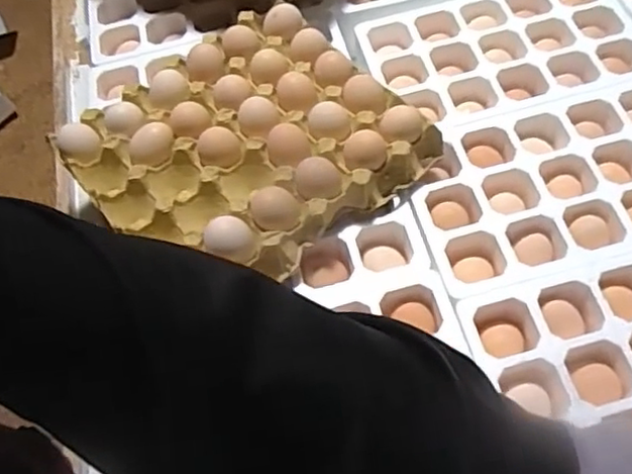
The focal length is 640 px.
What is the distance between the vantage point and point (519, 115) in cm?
65.7

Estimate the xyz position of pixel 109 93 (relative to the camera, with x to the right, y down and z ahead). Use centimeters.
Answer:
(-25.1, -17.5, 79.3)

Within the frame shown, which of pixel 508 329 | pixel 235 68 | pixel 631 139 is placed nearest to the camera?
pixel 508 329

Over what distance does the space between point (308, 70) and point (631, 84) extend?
1.124ft

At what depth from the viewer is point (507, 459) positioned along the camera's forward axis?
0.340 meters

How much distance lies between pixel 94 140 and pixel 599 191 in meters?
0.498

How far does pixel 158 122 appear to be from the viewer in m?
0.652

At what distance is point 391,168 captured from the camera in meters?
0.600

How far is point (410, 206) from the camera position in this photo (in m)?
0.617

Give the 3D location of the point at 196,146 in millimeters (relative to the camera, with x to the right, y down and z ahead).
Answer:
(-118, -90, 639)

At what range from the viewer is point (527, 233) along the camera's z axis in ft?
1.952

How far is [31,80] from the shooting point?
223.9 cm

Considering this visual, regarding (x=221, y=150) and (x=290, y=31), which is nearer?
(x=221, y=150)

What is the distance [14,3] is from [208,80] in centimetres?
220.4

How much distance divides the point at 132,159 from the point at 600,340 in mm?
462

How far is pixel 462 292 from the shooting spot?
1.831 ft

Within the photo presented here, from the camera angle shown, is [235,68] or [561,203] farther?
[235,68]

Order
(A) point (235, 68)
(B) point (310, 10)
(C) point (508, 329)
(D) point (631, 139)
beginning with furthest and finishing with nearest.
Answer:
(B) point (310, 10) → (A) point (235, 68) → (D) point (631, 139) → (C) point (508, 329)

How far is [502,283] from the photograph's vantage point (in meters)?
0.555

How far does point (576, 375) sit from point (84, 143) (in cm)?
51.6

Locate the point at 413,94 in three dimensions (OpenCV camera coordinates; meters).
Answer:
(0.108, -0.158, 0.701)

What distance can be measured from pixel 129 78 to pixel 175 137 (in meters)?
0.188
